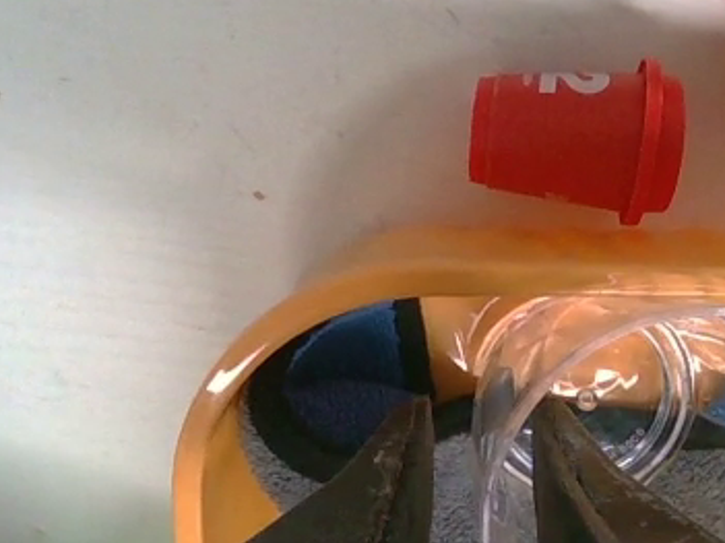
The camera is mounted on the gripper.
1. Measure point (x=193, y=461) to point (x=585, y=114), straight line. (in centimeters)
10.4 centimeters
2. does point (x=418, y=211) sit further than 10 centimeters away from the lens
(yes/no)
Yes
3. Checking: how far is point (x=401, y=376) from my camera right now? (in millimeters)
202 millimeters
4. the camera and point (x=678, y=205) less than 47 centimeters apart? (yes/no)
Yes
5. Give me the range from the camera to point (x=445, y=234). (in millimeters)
183 millimeters
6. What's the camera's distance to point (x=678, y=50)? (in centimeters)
18.6 centimeters
